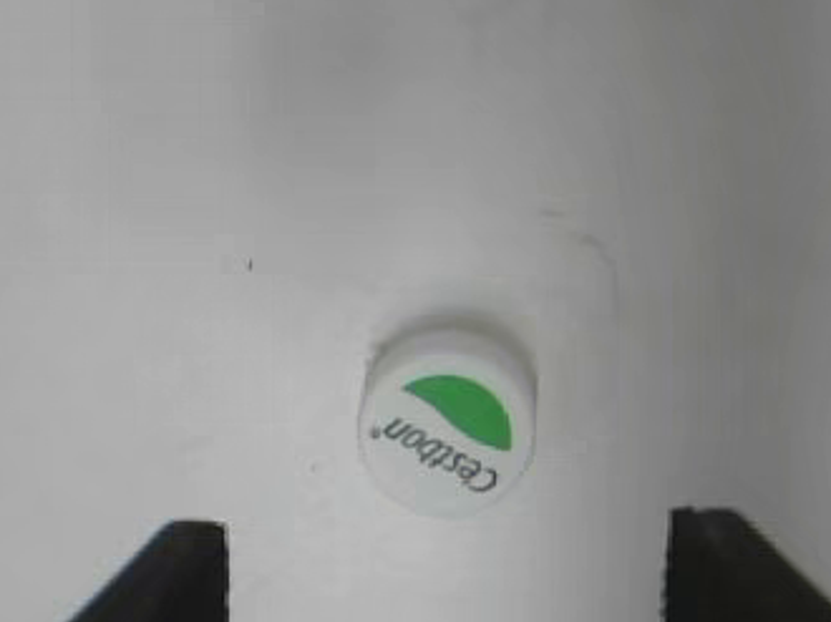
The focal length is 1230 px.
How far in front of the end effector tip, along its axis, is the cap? 8.1 cm
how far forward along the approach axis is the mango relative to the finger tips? mango not visible
